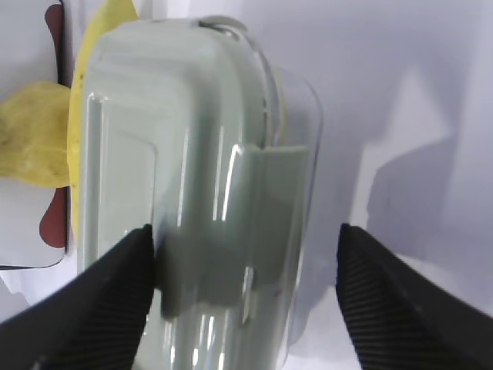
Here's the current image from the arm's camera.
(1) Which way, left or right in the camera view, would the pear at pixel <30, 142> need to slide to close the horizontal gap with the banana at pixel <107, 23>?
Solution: Right.
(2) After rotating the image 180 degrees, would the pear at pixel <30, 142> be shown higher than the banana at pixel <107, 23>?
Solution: Yes.
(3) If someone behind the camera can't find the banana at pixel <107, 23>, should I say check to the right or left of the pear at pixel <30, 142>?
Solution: Right.
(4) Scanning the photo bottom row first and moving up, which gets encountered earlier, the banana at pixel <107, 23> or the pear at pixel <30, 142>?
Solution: The pear.
